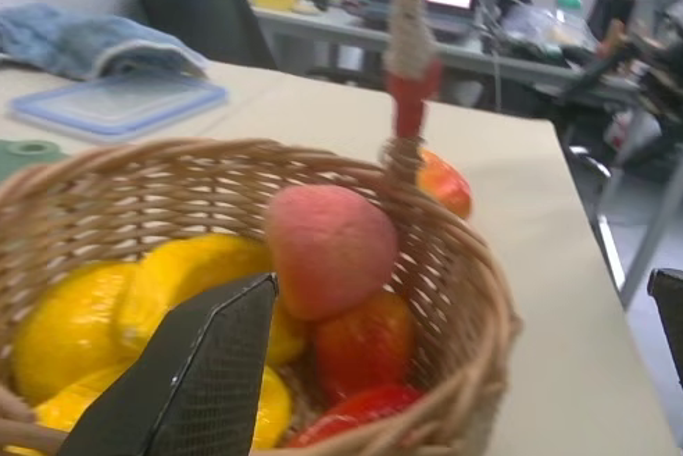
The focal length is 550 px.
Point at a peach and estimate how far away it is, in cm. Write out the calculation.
Pixel: (333, 243)
Edge pixels: (317, 185), (351, 308)
Apparent span = √((351 − 317)² + (308 − 185)²) = 128 px
Physical span ≈ 5.9 cm
Depth = focal length × physical span ÷ apparent span = 550 × 5.9 ÷ 128 = 25.4 cm
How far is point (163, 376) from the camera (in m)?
0.064
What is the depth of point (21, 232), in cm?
22.0
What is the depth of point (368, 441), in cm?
12.7
